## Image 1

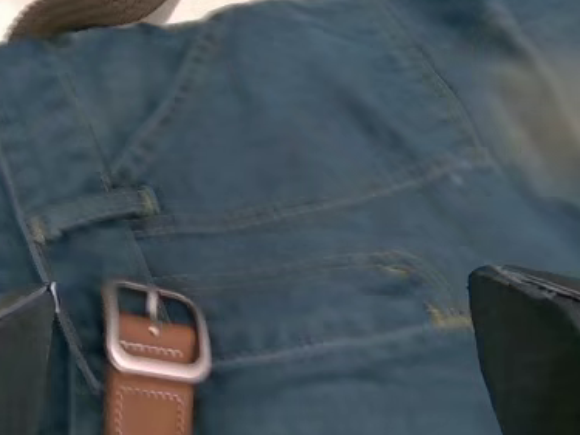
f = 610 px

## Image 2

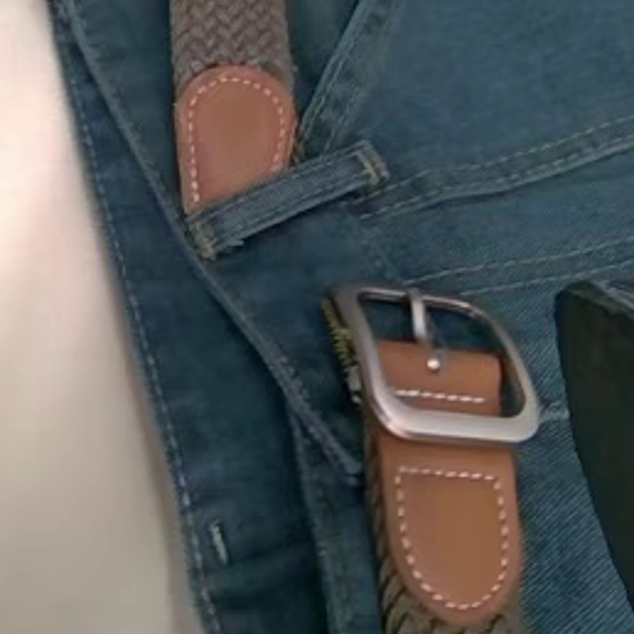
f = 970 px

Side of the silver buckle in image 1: left.
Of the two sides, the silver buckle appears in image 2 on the right.
